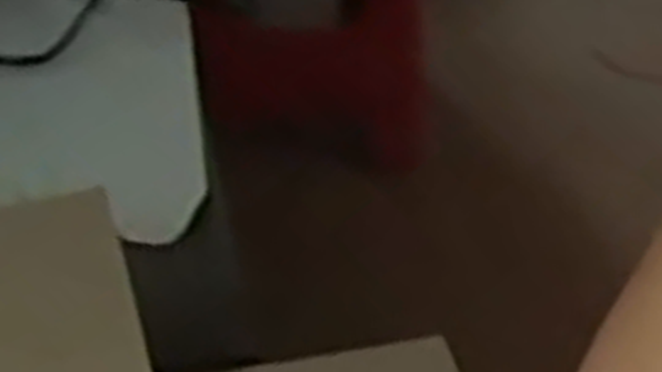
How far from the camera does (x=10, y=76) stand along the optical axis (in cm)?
70.3

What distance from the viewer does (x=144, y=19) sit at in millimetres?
734

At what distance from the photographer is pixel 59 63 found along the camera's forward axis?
708 mm

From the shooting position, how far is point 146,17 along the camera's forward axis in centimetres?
73.5

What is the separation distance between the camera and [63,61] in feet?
2.321

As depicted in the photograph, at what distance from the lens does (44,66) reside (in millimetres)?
705

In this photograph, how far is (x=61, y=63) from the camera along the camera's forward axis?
0.708 metres
